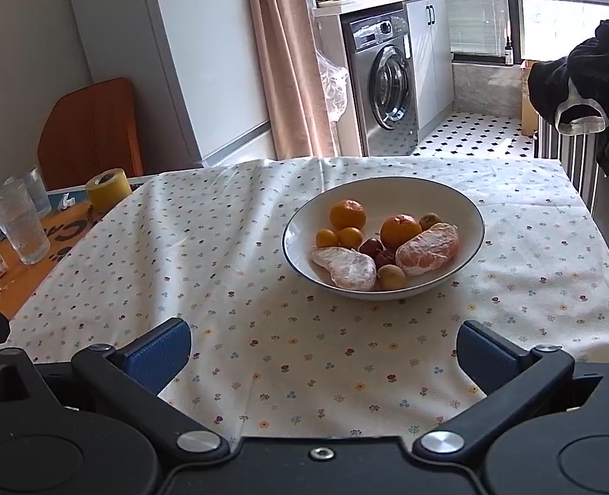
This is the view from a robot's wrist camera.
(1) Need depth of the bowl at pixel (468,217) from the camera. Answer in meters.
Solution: It's roughly 0.415 m from the lens.
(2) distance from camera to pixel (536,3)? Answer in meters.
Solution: I'd say 2.060 m.
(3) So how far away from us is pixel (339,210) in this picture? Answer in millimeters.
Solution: 462 mm, roughly.
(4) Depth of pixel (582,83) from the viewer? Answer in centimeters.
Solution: I'd say 94.2 cm.
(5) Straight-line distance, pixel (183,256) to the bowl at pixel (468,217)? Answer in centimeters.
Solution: Around 34.5 cm.
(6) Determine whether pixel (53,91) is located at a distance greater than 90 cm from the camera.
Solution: yes
